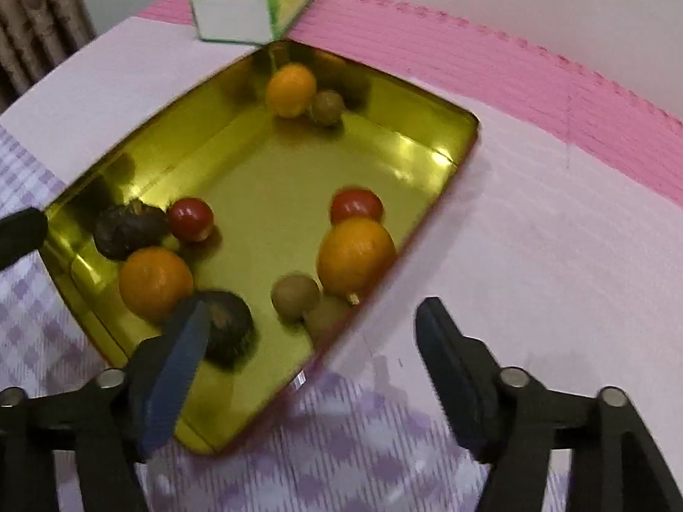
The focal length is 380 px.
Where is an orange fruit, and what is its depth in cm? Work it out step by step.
Pixel: (355, 255)
Edges: (325, 291), (379, 223)
Size in the image = sqrt((379 - 325)^2 + (291 - 223)^2) = 87 px
True size ≈ 4.4 cm
Depth = focal length * true size / size in the image = 380 * 4.4 / 87 = 19.2 cm
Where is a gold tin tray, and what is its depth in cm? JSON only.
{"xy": [267, 175], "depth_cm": 25.8}
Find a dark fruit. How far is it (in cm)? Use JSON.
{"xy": [129, 227], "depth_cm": 19.1}
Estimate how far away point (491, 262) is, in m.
0.210
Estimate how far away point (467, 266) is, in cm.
21.0
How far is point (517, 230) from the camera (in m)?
0.222
